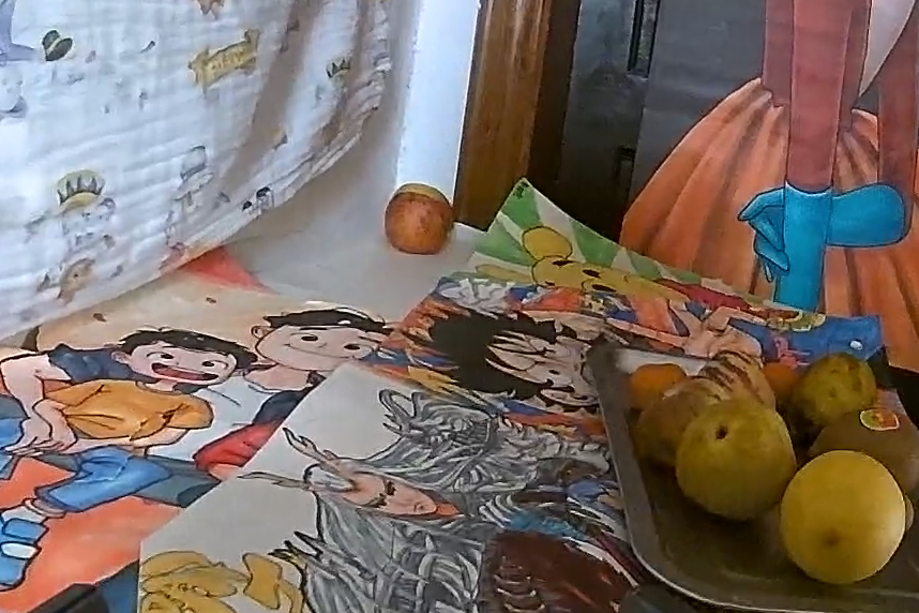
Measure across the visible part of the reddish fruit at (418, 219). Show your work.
Actual size ≈ 6.7 cm
Opposite edges: (383, 219), (453, 219)
Apparent size = 453 − 383 = 70 px
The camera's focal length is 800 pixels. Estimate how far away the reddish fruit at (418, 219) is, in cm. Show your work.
Distance = focal length × actual size ÷ apparent size = 800 × 6.7 ÷ 70 = 76.6 cm
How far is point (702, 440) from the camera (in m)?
0.316
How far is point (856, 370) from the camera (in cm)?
41.1
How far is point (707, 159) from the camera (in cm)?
95.3
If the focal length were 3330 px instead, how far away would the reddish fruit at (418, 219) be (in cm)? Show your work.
Distance = focal length × actual size ÷ apparent size = 3330 × 6.7 ÷ 70 = 318.7 cm
